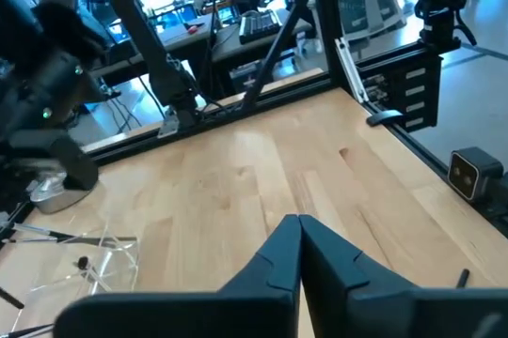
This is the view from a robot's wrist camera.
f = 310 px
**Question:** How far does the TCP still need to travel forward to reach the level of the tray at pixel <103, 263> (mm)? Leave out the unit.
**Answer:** 267

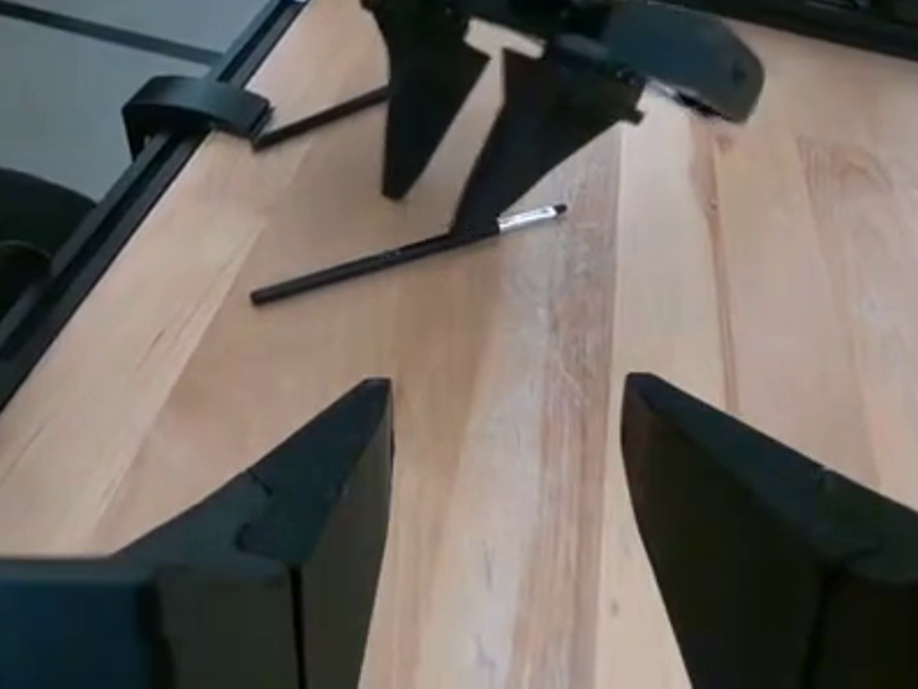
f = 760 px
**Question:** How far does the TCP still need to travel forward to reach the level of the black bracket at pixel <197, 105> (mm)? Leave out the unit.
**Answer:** 247

